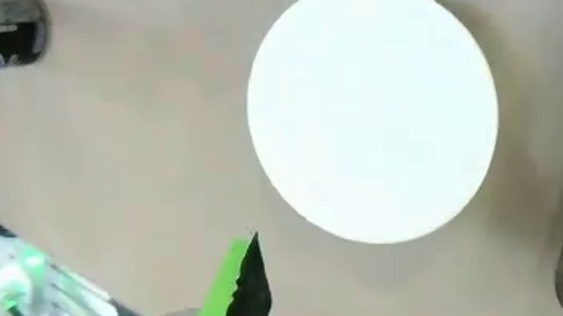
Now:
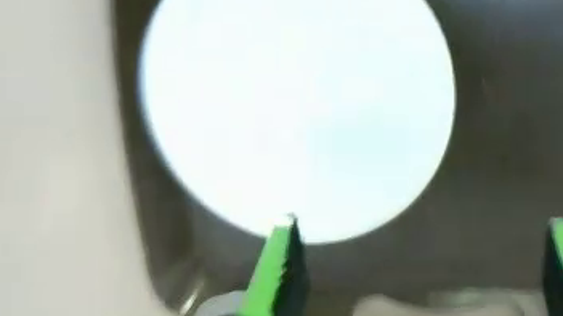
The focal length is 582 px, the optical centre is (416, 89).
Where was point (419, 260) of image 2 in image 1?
out of view
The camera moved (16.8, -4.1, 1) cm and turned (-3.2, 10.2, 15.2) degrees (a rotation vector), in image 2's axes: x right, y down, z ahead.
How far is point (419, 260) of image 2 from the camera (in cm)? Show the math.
Same point in image 1: out of view, so can't triangulate
Depth ≈ 27.4 cm
